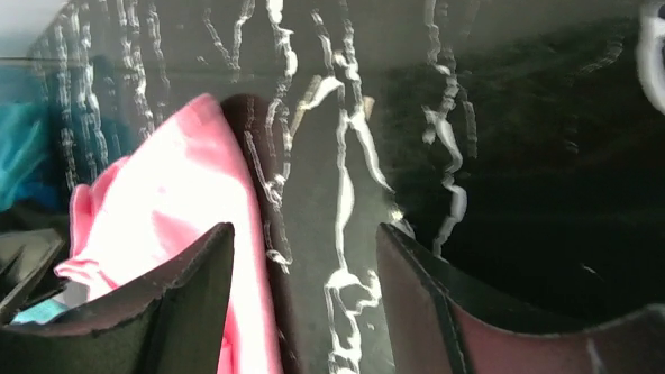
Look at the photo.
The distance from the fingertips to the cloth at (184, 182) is 9cm.
